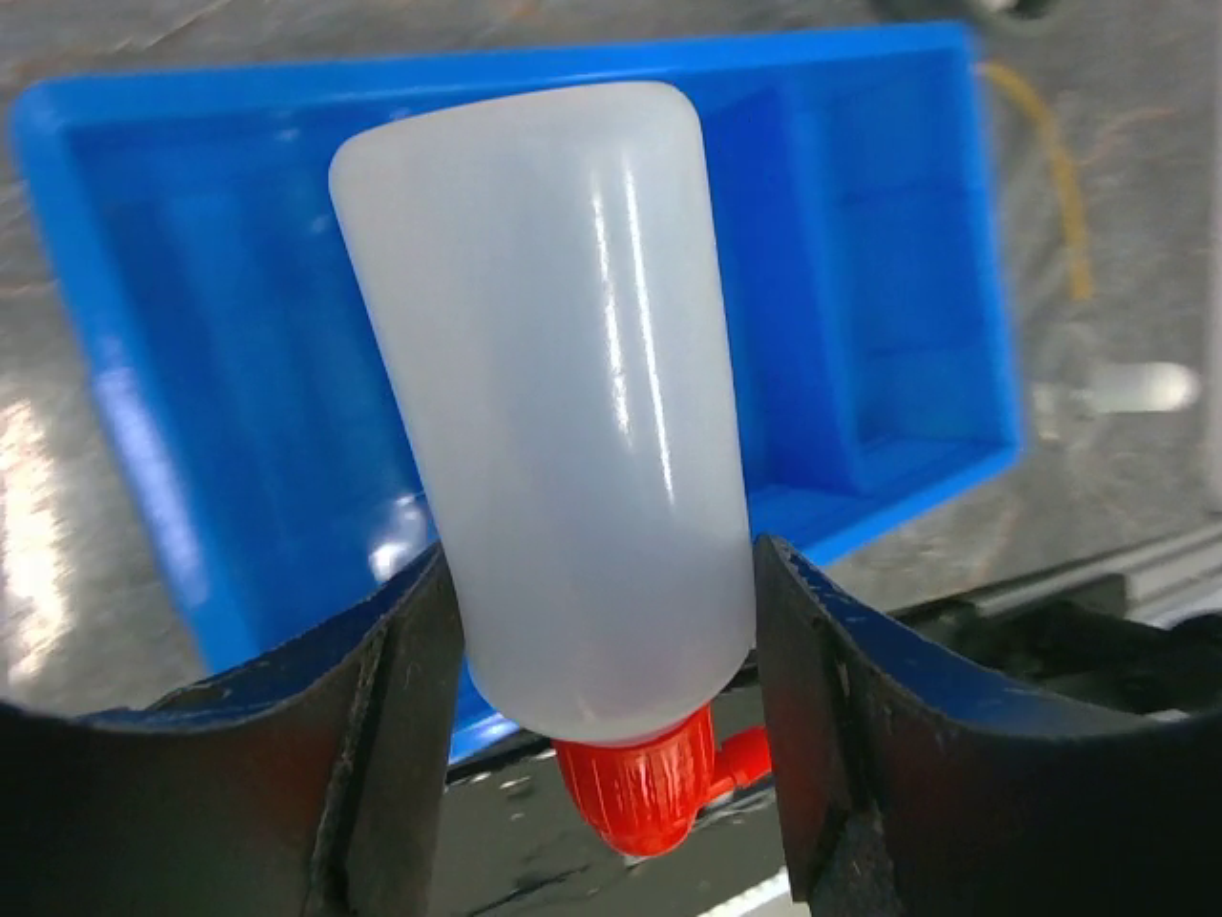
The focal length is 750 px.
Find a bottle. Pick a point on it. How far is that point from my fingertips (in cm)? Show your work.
Where the fingertips would meet: at (613, 555), depth ~ 14.9 cm
Bottle: at (527, 234), depth ~ 9.4 cm
Forward = object depth - fingertip depth = 9.4 - 14.9 = -5.5 cm
Right of the fingertips ~ -1.0 cm
Down from the fingertips ~ -4.7 cm
Total distance = sqrt(forward**2 + right**2 + down**2) = sqrt((-5.5)**2 + (-1.0)**2 + (-4.7)**2) = 7.3 cm
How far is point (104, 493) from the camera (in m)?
0.246
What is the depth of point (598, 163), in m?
0.093
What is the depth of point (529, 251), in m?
0.094
